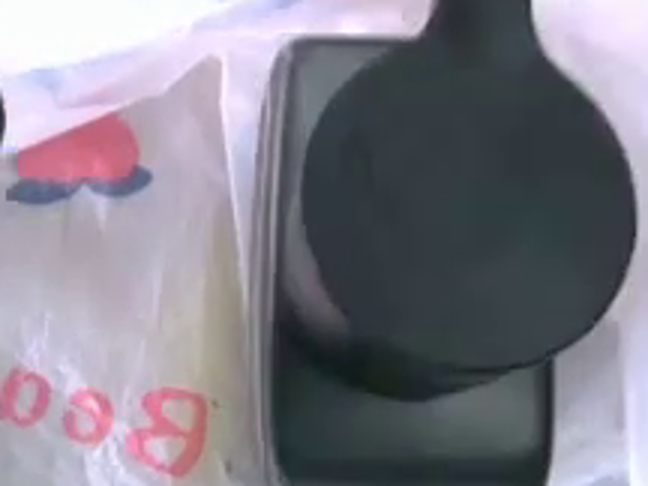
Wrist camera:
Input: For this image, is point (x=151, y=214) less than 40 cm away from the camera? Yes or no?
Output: Yes
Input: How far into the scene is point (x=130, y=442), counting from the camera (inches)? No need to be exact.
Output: The depth is 8 in.
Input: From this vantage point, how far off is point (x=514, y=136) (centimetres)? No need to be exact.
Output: The camera is 8 cm from point (x=514, y=136).
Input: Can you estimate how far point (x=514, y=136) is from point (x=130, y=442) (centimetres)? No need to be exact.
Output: Approximately 14 cm.
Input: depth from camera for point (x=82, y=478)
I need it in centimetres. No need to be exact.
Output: 19 cm, roughly.
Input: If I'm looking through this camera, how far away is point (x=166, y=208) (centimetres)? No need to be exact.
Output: Point (x=166, y=208) sits about 20 cm away.
